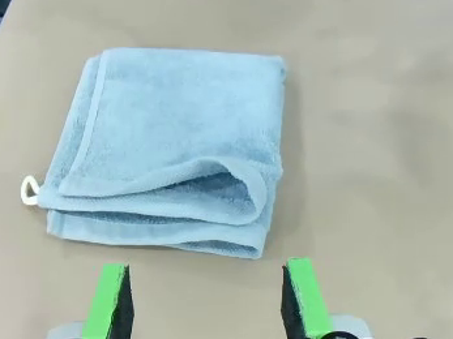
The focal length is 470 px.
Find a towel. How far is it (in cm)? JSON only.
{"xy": [165, 161], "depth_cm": 37.8}
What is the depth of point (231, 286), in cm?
32.9
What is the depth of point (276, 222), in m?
0.354
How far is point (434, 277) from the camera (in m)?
0.327
